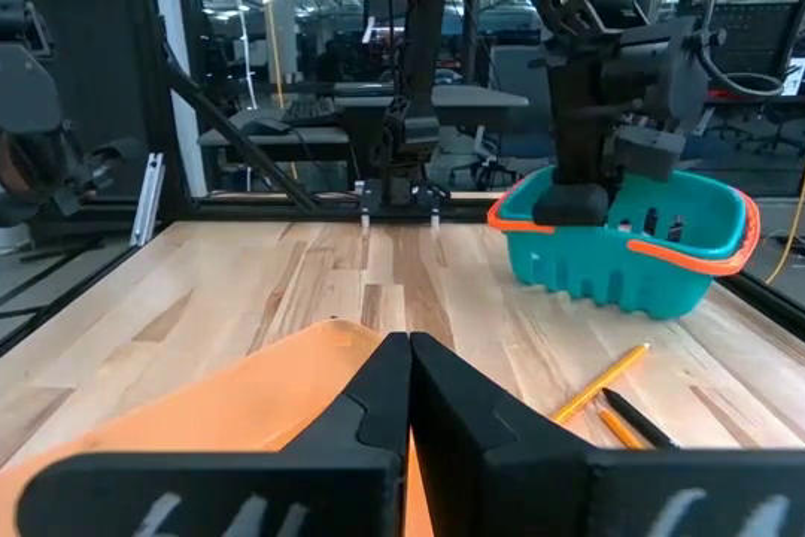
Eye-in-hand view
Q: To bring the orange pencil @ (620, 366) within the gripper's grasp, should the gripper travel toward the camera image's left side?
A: No
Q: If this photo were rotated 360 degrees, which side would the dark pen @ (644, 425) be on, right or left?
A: Right
